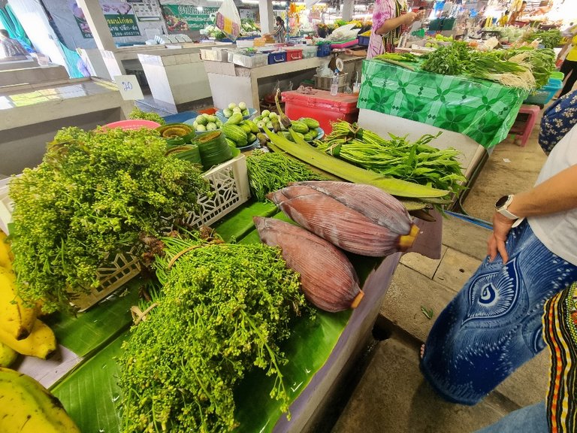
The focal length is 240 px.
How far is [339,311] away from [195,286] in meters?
0.62

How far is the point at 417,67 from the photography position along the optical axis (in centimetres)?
292

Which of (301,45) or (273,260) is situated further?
(301,45)

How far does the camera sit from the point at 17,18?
350 inches

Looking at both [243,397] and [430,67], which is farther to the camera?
[430,67]

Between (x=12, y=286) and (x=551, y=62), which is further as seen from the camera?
(x=551, y=62)

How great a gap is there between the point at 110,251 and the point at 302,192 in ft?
2.64

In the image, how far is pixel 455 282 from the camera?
2723 millimetres

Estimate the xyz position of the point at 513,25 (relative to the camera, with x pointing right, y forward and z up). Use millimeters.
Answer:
(9812, 10422, 8338)

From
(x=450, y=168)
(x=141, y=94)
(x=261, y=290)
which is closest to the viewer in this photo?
(x=261, y=290)

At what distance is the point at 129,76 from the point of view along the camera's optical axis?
7.61ft

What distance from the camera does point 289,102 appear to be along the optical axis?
4.00 m

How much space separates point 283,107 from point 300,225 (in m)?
4.26

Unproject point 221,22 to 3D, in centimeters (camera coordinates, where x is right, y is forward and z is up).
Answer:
(-137, 488, 397)

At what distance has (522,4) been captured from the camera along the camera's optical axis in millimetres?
10438

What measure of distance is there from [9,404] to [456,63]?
4006 mm

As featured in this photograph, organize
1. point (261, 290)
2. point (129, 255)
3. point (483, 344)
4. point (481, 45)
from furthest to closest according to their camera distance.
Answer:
point (481, 45) > point (483, 344) > point (129, 255) > point (261, 290)

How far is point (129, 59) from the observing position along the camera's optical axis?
589cm

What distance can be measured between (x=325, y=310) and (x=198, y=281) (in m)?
0.55

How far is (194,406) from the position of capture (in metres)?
0.64

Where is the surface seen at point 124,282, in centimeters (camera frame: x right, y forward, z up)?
(-79, 115, -32)

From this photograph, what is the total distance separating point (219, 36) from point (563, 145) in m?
8.83

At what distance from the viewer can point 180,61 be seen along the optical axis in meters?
5.66
